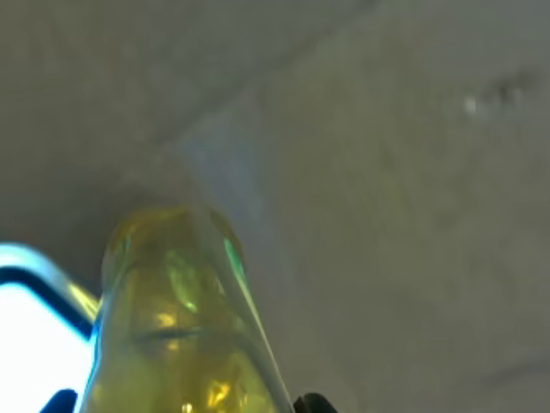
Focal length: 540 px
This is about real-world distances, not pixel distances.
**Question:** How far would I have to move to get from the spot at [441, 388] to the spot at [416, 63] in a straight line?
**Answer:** 12.5 cm

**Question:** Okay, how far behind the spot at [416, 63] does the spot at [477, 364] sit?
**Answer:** 3.5 cm

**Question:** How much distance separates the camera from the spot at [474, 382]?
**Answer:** 21.2 cm

